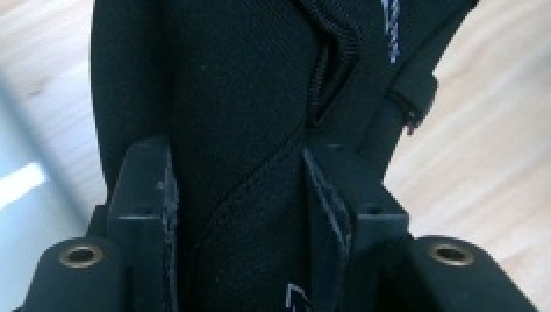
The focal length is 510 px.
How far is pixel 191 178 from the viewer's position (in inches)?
3.83

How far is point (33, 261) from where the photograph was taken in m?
0.241

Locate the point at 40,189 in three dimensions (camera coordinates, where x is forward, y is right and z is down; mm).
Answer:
(255, -126, 18)

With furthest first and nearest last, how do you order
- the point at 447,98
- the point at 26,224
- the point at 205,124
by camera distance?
1. the point at 447,98
2. the point at 26,224
3. the point at 205,124

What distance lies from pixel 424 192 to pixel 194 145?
24.1 cm

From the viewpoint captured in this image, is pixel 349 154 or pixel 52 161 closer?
pixel 349 154

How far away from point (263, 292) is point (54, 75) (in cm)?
23.8

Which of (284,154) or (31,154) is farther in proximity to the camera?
(31,154)

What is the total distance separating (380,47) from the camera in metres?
0.110

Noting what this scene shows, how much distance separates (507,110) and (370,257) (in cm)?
30.2

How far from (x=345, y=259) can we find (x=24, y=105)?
245 mm

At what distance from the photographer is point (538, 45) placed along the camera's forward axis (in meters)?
0.379

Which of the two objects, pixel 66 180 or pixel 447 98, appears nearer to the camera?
pixel 66 180

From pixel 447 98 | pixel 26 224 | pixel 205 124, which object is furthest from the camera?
pixel 447 98

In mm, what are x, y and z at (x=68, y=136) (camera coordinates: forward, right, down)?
(270, -116, -11)

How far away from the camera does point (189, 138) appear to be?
0.098 meters

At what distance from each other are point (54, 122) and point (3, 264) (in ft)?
0.272

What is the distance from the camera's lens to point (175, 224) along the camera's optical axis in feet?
0.303

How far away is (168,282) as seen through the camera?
0.084 meters

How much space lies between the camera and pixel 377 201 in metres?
0.086

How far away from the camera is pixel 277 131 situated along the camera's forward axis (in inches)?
3.89

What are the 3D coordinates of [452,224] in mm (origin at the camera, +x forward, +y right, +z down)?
(310, 101, 41)

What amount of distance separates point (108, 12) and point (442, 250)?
0.084 metres
